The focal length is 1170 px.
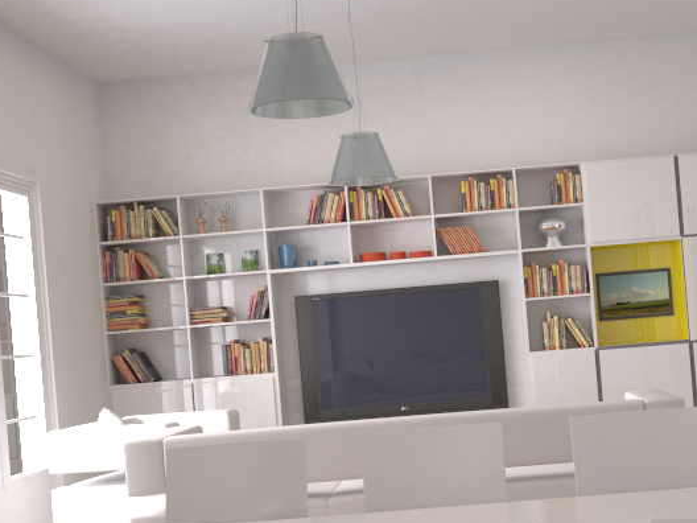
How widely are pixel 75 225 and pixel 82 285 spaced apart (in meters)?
0.46

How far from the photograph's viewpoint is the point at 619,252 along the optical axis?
9.36m

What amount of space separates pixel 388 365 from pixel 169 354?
5.92ft

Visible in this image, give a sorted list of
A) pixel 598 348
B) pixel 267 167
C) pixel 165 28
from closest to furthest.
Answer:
pixel 165 28 < pixel 598 348 < pixel 267 167

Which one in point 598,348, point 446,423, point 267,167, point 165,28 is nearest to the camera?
point 446,423

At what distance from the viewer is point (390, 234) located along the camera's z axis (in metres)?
9.59

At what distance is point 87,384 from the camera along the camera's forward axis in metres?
9.03

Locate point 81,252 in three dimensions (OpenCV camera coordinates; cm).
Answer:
(-202, -6, 918)

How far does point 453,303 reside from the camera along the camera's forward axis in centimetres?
942

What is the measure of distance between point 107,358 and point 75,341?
68cm

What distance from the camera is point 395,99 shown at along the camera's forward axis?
31.9 ft

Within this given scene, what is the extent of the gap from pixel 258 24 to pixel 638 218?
3.24 m

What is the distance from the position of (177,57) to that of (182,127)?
0.79 meters

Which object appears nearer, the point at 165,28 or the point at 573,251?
the point at 165,28

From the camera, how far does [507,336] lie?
9.43 meters

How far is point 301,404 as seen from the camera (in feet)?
31.5

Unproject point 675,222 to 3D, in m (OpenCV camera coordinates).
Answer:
(2.56, -0.31, 9.02)

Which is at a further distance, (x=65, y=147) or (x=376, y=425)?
(x=65, y=147)

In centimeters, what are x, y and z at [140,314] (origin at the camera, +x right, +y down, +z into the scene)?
(-166, 44, 964)

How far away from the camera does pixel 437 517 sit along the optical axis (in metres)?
3.29

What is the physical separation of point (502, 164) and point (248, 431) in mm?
4721

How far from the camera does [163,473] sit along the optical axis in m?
5.53
